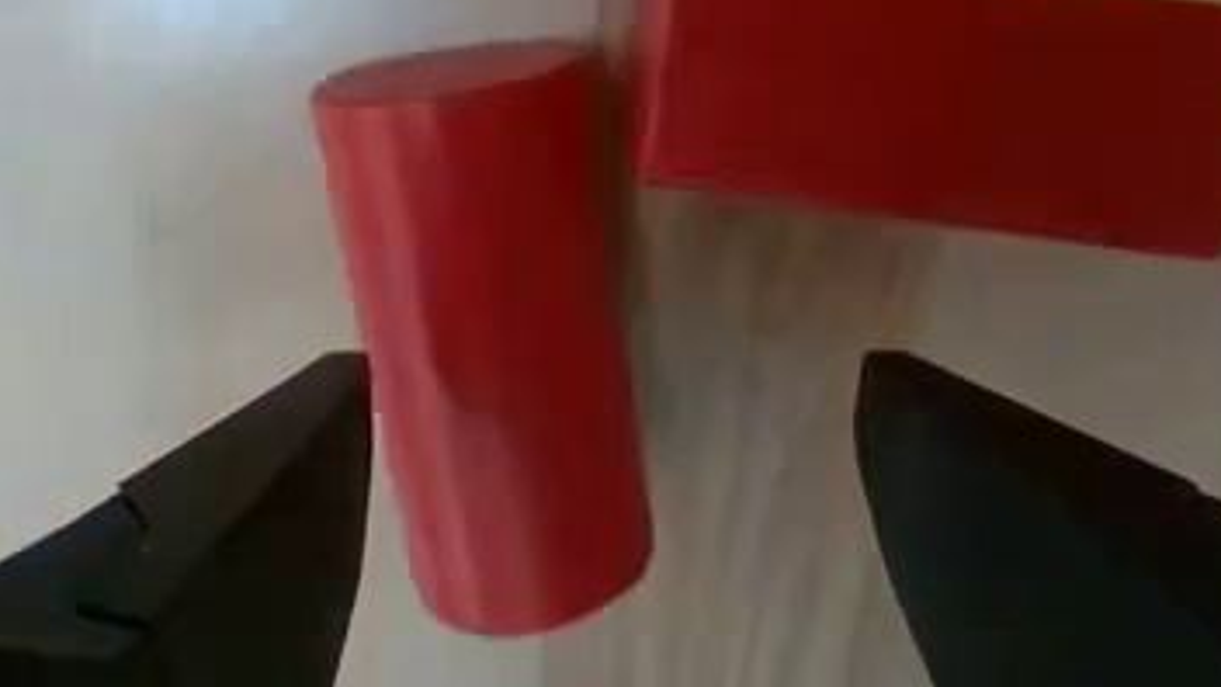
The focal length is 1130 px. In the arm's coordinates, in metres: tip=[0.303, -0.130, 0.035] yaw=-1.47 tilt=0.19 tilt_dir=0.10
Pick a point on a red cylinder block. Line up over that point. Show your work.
Red cylinder block: pixel (459, 130)
Where the gripper would land: (601, 390)
Error right in the picture ≈ -0.013 m
Error up in the picture ≈ 0.027 m
Picture right, in the arm's axes = (cos(yaw), sin(yaw)) = (cos(-1.47), sin(-1.47)) = (0.101, -0.995)
Picture up, in the arm's axes = (-sin(yaw), cos(yaw)) = (0.995, 0.101)
Move = error right * picture right + error up * picture up = -0.013 * (0.101, -0.995) + 0.027 * (0.995, 0.101) = (0.026, 0.016) m
New position = tip + move = (0.303, -0.130) + (0.026, 0.016) = (0.329, -0.114) m
Length of the move = sqrt(0.026^2 + 0.016^2) = 0.031 m
Lined up before the move (within 0.02 m)? 0.031 >= 0.02, so no
